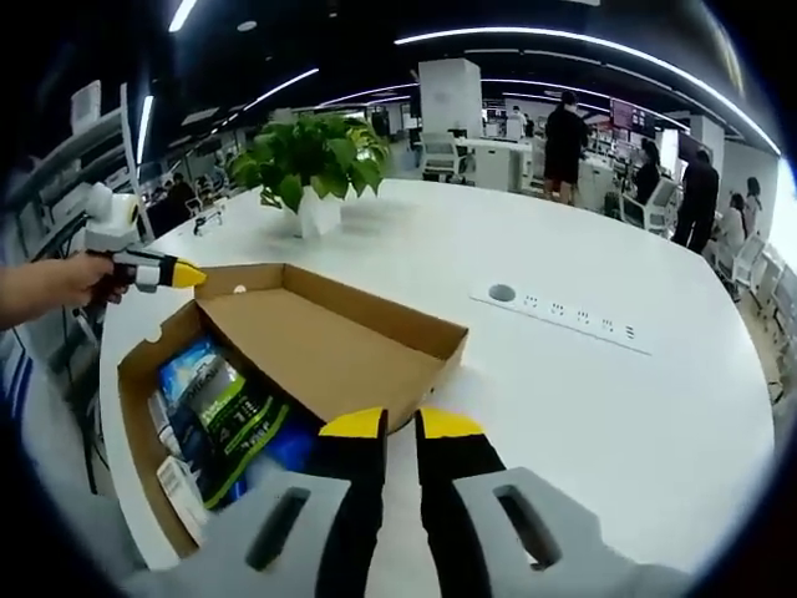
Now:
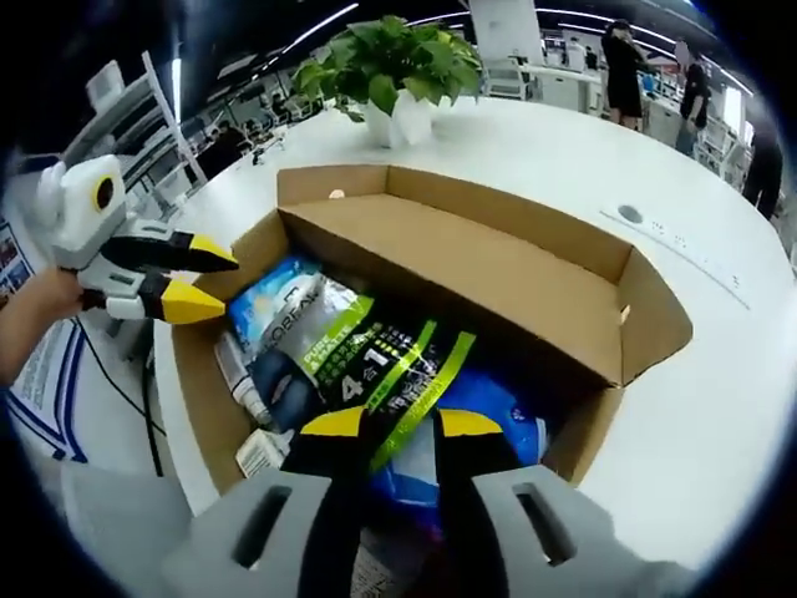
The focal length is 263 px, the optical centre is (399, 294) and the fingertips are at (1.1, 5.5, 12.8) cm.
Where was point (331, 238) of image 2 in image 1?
[222, 333]
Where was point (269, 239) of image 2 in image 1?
[187, 324]
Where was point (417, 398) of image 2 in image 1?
[255, 443]
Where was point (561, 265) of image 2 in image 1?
[399, 352]
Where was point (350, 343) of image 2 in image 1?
[228, 407]
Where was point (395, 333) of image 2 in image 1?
[252, 402]
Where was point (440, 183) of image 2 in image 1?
[319, 283]
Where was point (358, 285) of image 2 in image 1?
[238, 368]
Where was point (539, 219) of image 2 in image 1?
[389, 315]
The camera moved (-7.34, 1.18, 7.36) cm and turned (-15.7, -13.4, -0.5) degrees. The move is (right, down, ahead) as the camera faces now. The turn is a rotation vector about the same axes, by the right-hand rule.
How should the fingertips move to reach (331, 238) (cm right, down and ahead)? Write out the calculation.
In image 1: (222, 333)
Lens distortion: too large to triangulate
Depth ≈ 18.1 cm
Right of the camera ≈ -4.8 cm
Down from the camera ≈ -4.0 cm
Offset = (right, down, depth) − fingertips = (-4.8, -4.0, 18.1) − (1.1, 5.5, 12.8) = (-5.9, -9.5, 5.3) cm
If I closed now, would that point be between the fingertips? no
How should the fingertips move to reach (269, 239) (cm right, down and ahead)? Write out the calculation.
In image 1: (187, 324)
Lens distortion: too large to triangulate
Depth ≈ 23.7 cm
Right of the camera ≈ -13.0 cm
Down from the camera ≈ -5.5 cm
Offset = (right, down, depth) − fingertips = (-13.0, -5.5, 23.7) − (1.1, 5.5, 12.8) = (-14.1, -11.0, 10.9) cm
If I closed now, would that point be between the fingertips? no
